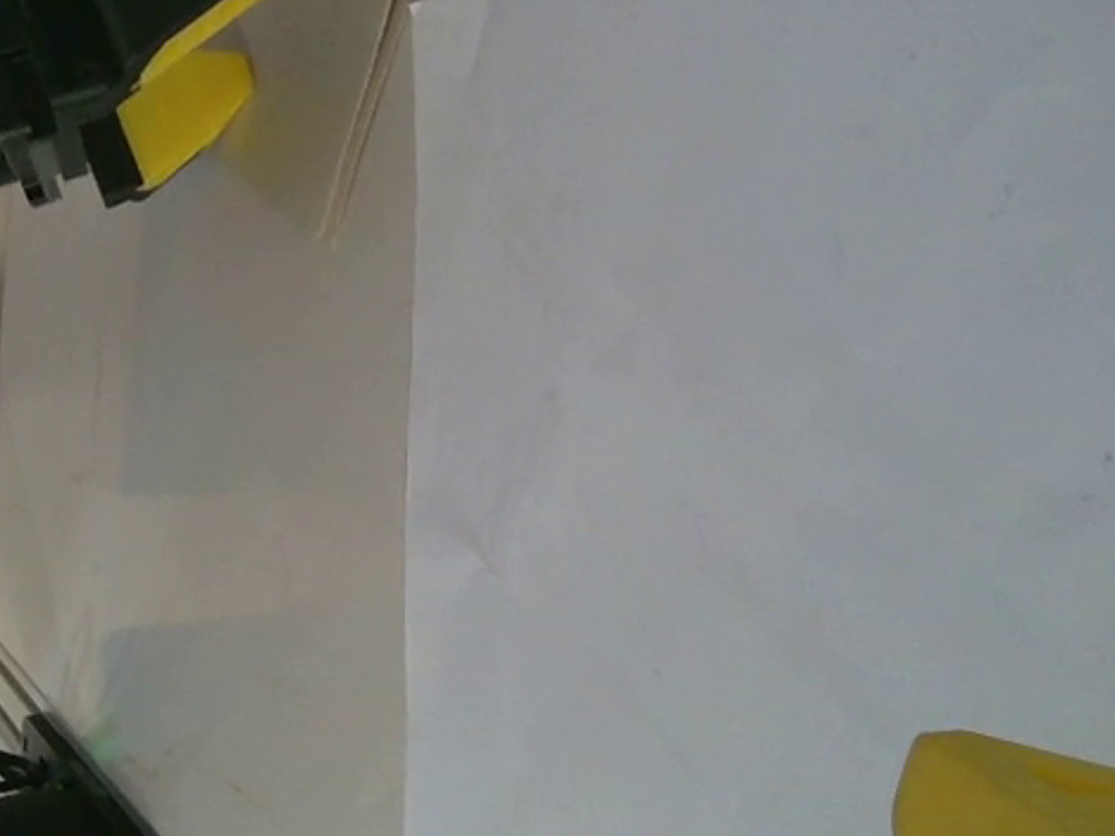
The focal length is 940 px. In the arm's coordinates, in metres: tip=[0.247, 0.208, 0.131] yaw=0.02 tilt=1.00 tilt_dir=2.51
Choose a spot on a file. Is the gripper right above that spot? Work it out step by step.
File: pixel (782, 460)
Going straight down, the gripper lands at: (940, 650)
Gap right in the picture ≈ -0.030 m
Gap up in the picture ≈ 0.036 m
Picture right, in the arm's axes = (cos(yaw), sin(yaw)) = (cos(0.02), sin(0.02)) = (1.000, 0.020)
Picture up, in the arm's axes = (-sin(yaw), cos(yaw)) = (-0.020, 1.000)
Move = gap right × picture right + gap up × picture up = -0.030 × (1.000, 0.020) + 0.036 × (-0.020, 1.000) = (-0.031, 0.035) m
Goal = tip + move = (0.247, 0.208) + (-0.031, 0.035) = (0.216, 0.243) m
Distance to move = √((-0.031)² + 0.035²) = 0.047 m
Lined up (within 0.02 m)? 0.047 ≥ 0.02, so no
